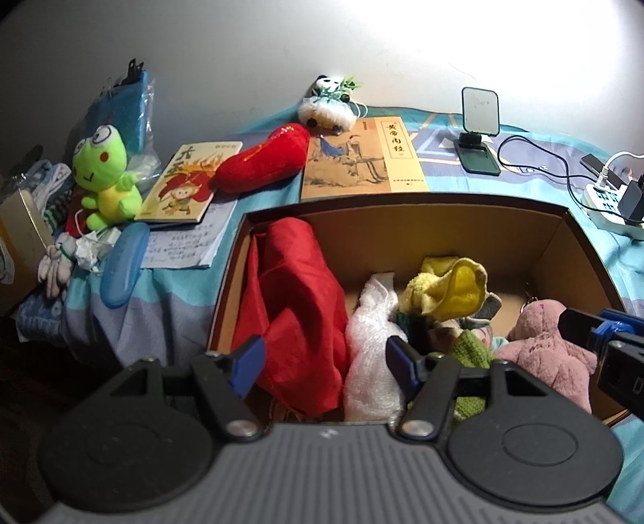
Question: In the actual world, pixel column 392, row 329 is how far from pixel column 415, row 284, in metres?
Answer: 0.04 metres.

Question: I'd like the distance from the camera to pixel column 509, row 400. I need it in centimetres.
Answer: 6 centimetres.

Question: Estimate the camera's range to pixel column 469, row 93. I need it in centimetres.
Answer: 41 centimetres.

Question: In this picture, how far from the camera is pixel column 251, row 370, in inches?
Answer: 5 inches.

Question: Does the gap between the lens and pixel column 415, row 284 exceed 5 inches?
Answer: Yes.

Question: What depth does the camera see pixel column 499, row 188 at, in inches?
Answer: 16 inches.

